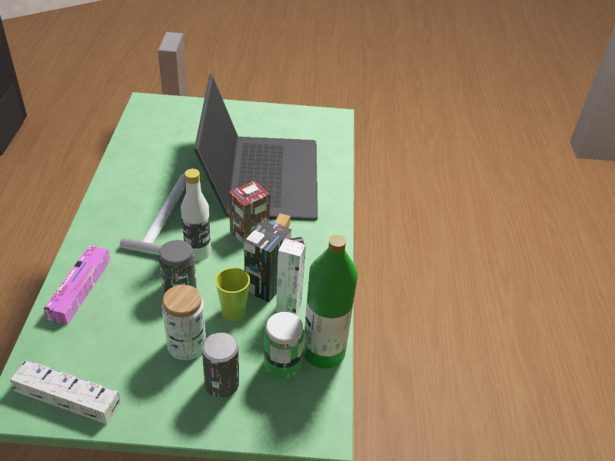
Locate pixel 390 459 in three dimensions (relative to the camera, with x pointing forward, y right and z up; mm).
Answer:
(2073, 258, -709)

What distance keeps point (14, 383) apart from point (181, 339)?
1.012 ft

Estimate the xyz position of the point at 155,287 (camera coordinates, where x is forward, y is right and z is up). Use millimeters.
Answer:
(1467, -332, -125)

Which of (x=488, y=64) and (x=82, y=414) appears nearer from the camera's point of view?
(x=82, y=414)

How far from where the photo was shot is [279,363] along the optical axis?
1.274 metres

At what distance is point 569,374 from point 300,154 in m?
1.283

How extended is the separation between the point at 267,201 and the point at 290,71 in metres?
2.392

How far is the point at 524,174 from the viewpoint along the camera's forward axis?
319.6 cm

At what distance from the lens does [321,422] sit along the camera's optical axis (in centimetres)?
124.6

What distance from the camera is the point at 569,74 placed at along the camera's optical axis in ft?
12.910

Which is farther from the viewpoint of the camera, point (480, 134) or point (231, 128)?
point (480, 134)

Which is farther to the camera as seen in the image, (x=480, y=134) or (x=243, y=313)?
(x=480, y=134)

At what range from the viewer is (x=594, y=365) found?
238.5cm

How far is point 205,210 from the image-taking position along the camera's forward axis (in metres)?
1.451

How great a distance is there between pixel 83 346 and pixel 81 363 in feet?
0.136

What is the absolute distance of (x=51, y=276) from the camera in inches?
58.05

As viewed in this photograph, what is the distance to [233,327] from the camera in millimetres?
1398
